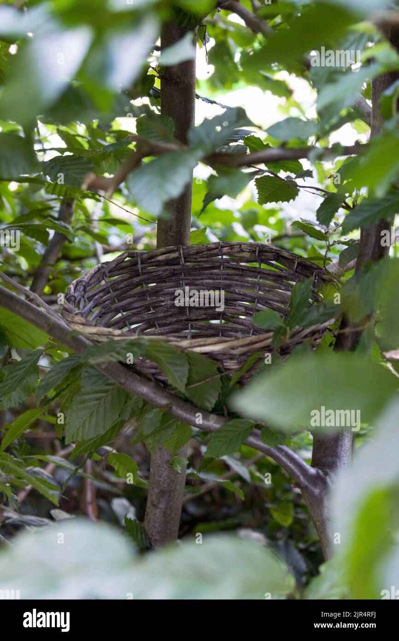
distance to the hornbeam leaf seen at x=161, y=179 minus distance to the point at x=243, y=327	-701 mm.
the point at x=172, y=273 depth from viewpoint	1362 mm.
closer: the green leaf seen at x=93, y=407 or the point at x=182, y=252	The green leaf seen at x=93, y=407.
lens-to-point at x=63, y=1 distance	635 mm.
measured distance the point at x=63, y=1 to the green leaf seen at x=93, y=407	532 mm.
